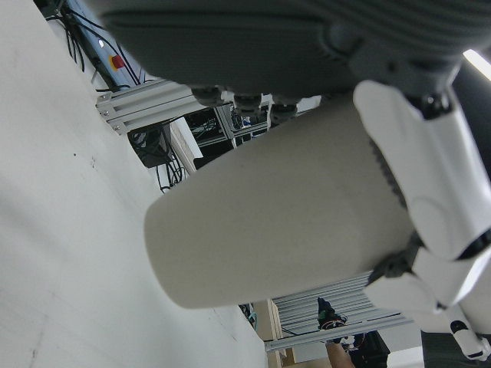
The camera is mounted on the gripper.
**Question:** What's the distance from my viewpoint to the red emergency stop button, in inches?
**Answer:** 31.4

